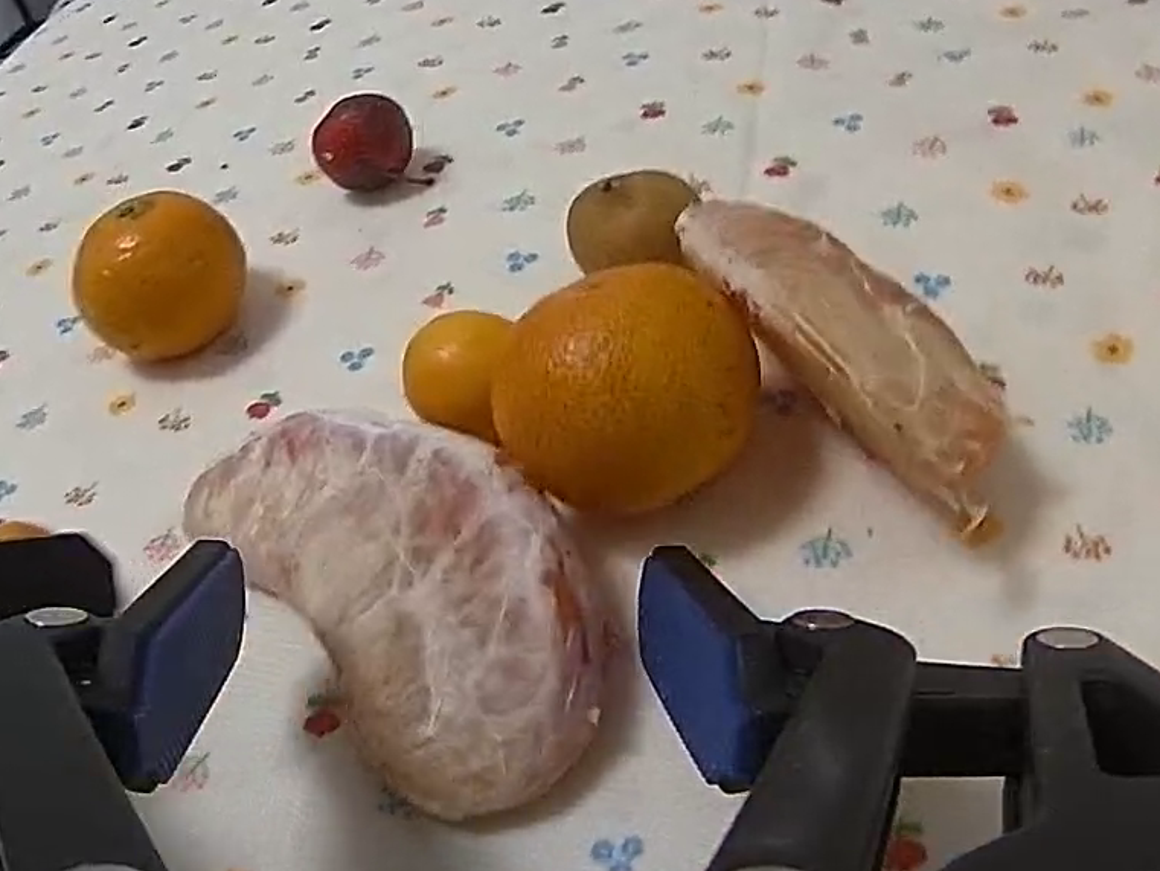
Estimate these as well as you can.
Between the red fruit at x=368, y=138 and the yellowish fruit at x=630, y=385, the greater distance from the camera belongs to the red fruit.
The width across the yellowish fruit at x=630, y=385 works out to 1.7 inches.
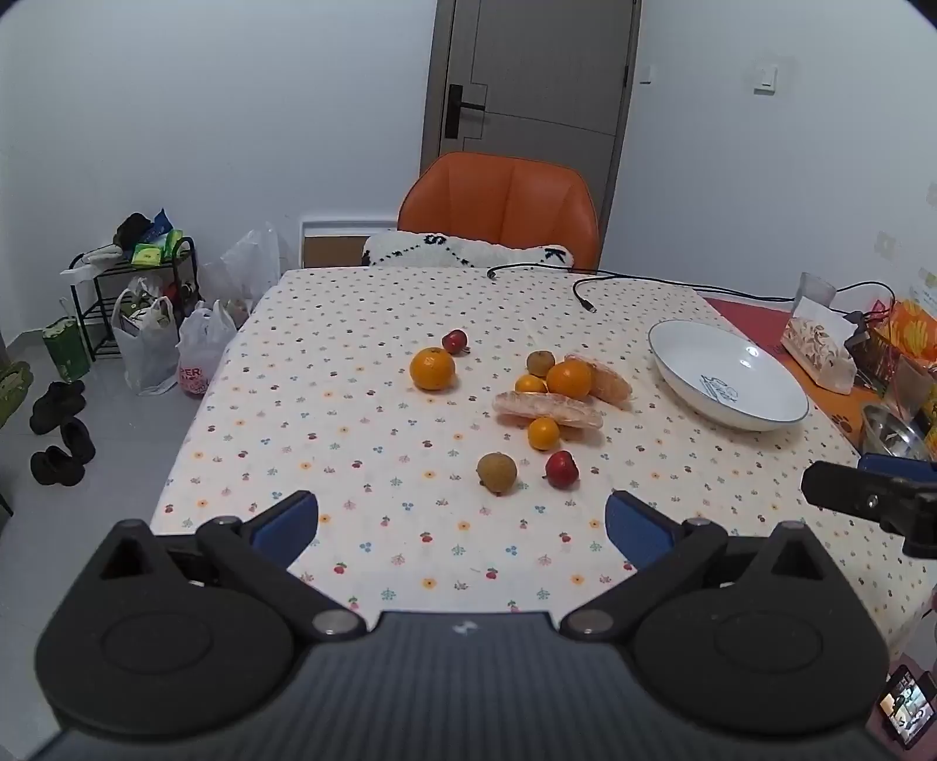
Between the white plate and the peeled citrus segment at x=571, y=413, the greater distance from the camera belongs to the white plate.
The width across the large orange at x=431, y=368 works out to 1.6 inches.
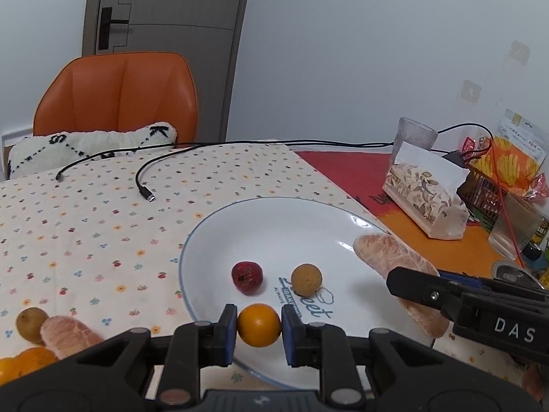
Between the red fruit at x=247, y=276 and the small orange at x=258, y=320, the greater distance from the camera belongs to the red fruit.
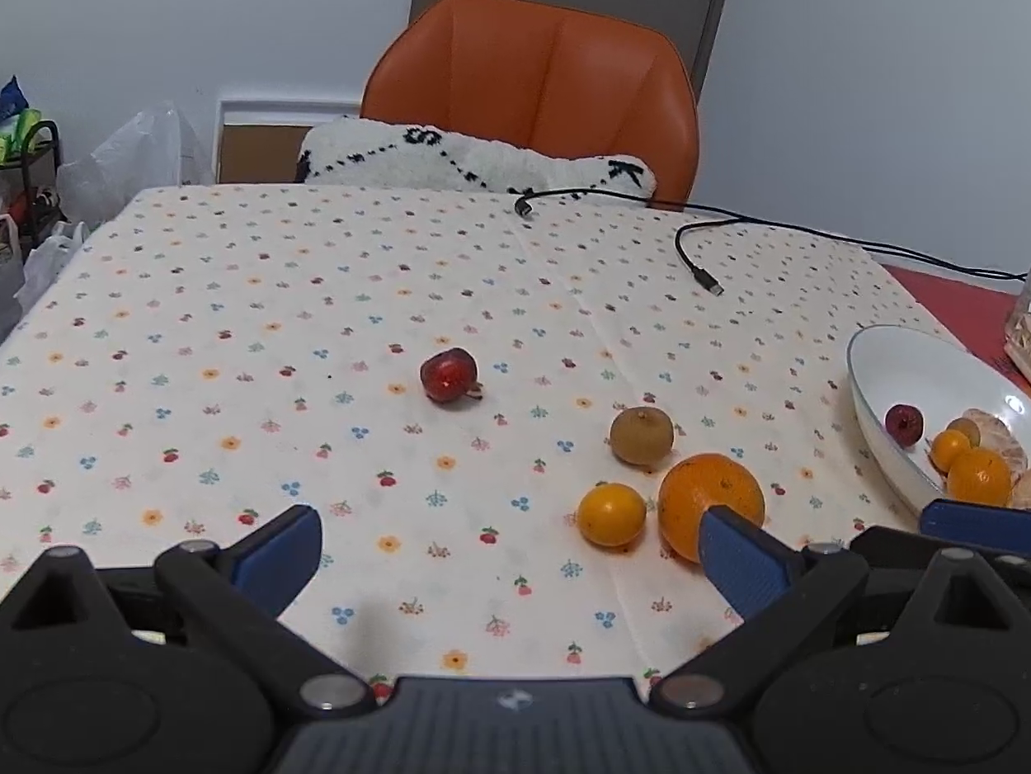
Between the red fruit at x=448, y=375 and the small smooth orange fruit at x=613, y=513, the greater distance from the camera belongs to the red fruit.
